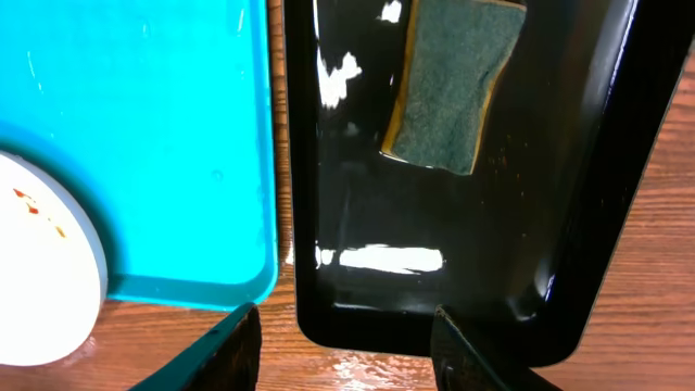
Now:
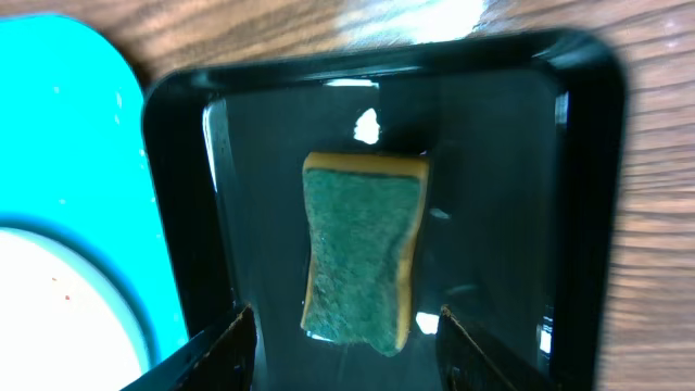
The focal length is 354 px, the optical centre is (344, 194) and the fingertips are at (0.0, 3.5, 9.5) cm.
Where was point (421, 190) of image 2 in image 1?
[522, 21]
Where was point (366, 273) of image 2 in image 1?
[459, 98]
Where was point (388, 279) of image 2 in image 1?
[477, 105]
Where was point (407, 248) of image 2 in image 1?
[495, 80]
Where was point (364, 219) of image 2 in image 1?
[468, 45]
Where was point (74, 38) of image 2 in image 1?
out of view
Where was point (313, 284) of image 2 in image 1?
[403, 113]
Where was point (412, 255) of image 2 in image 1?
[493, 91]
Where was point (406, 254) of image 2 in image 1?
[492, 87]
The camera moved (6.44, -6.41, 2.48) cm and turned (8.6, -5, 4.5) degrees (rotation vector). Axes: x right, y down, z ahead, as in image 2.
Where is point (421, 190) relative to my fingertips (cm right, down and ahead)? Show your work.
Match in image 1: (522, 21)
Lens distortion: small
Without the rotation = (522, 21) rotated by (-8.6, 5, -4.5) degrees = (538, 63)
Disparity in y = 63 - 190 = -127 px
Pixels from centre = 63 - 194 = -131 px
Depth = (focal length * move down - pixels from centre * move ahead) / disparity = (354 * (-6.41) - (-131) * 2.48) / (-127) = (-2269.14 - (-324.88)) / (-127) = -1944.26 / (-127) = 15.3 cm
Right of the camera = (x - centre x) * depth / focal length = (421 - 344) * 15.3 / 354 = 3.3 cm
Down from the camera = (y - centre y) * depth / focal length = (190 - 194) * 15.3 / 354 = -0.2 cm
From the fingertips = (right, down, depth) - fingertips = (3.3, -0.2, 15.3) - (0.0, 3.5, 9.5) = (3.3, -3.7, 5.8) cm
Between the fingers? no
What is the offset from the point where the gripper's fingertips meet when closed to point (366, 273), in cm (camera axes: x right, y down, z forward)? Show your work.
Match in image 1: (459, 98)
Lens distortion: small
Without the rotation = (459, 98) rotated by (-8.6, 5, -4.5) degrees = (484, 141)
Disparity in y = 141 - 273 = -132 px
Pixels from centre = 141 - 194 = -53 px
Depth = (focal length * move down - pixels from centre * move ahead) / disparity = (354 * (-6.41) - (-53) * 2.48) / (-132) = (-2269.14 - (-131.44)) / (-132) = -2137.7 / (-132) = 16.2 cm
Right of the camera = (x - centre x) * depth / focal length = (366 - 344) * 16.2 / 354 = 1.0 cm
Down from the camera = (y - centre y) * depth / focal length = (273 - 194) * 16.2 / 354 = 3.6 cm
From the fingertips = (right, down, depth) - fingertips = (1.0, 3.6, 16.2) - (0.0, 3.5, 9.5) = (1.0, 0.1, 6.7) cm
Between the fingers? no
